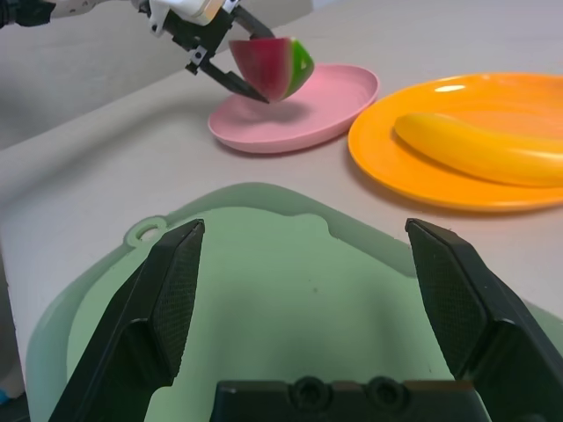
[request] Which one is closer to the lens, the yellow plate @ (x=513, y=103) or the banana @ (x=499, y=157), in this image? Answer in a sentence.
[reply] Out of the yellow plate @ (x=513, y=103) and the banana @ (x=499, y=157), closest to the camera is the banana.
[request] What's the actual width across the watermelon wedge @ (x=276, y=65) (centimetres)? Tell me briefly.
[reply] The watermelon wedge @ (x=276, y=65) is roughly 7 centimetres across.
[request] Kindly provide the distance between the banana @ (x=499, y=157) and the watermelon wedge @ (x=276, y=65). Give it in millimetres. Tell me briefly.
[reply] The banana @ (x=499, y=157) and the watermelon wedge @ (x=276, y=65) are 203 millimetres apart.
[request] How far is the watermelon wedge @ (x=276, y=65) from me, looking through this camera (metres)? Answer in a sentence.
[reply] The estimated depth of the watermelon wedge @ (x=276, y=65) from the camera is 0.32 metres.
